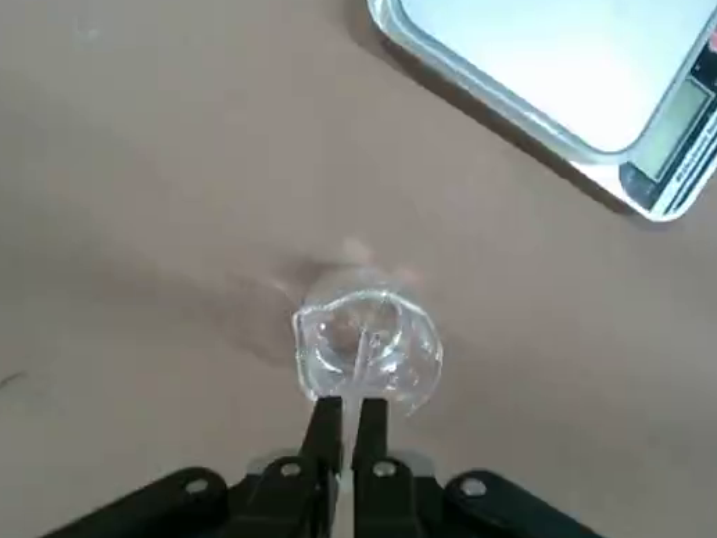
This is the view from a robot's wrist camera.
Estimate how far the spot at 375,221 lies from the spot at 660,247 in the physical scene. [mm] Answer in JSON.
Answer: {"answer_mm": 170}
Estimate how far the spot at 83,57 lies from the spot at 307,24 in the physical scene. [mm] Answer in JSON.
Answer: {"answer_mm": 105}
Find the real distance, not the image one, between the spot at 522,455 and the spot at 509,187. [mm] Answer in JSON.
Answer: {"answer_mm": 159}
So how far away from us is the spot at 307,24 in this picture in mm? Answer in JSON.
Answer: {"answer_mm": 260}
